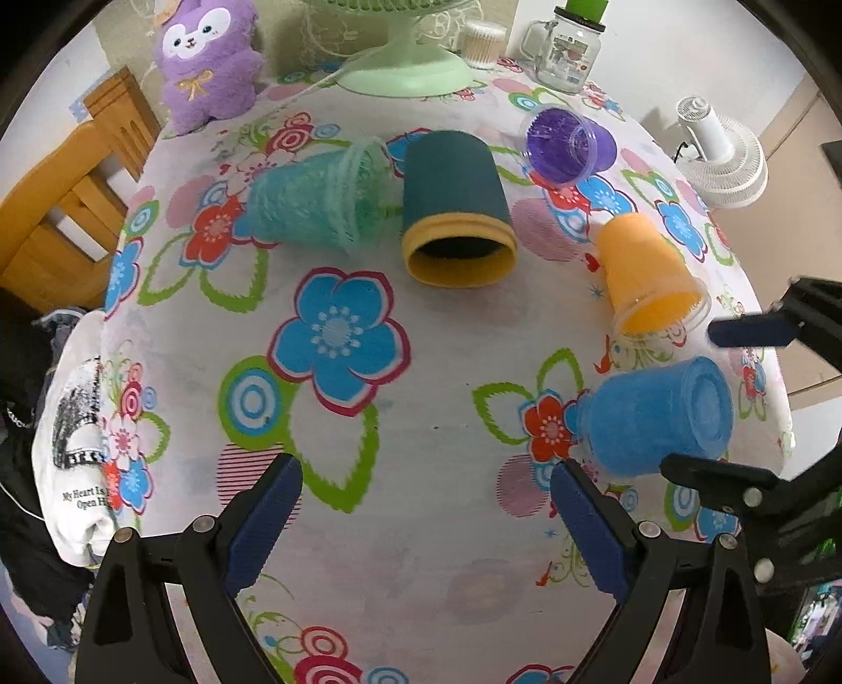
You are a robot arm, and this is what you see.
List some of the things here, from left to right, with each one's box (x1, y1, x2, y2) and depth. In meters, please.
- purple plastic cup: [522, 105, 617, 187], 0.216 m
- blue plastic cup: [578, 356, 734, 477], 0.138 m
- orange plastic cup: [596, 213, 710, 336], 0.149 m

